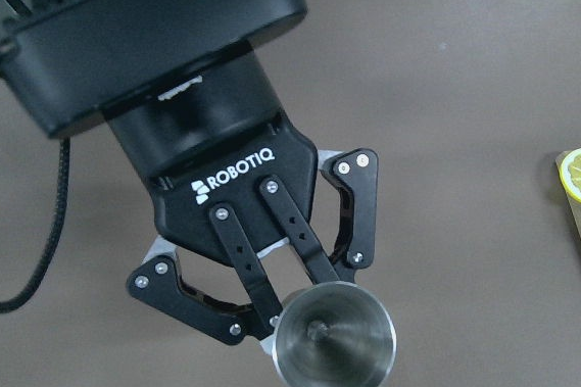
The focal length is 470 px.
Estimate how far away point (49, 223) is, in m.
0.410
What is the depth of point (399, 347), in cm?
39.1
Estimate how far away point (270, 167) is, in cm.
21.8
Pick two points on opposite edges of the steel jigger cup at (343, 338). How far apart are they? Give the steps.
Actual size ≈ 4.8 cm
Opposite edges: (272, 351), (394, 329)
Size in pixels = sqrt((394 - 272)^2 + (351 - 329)^2) = 124 px
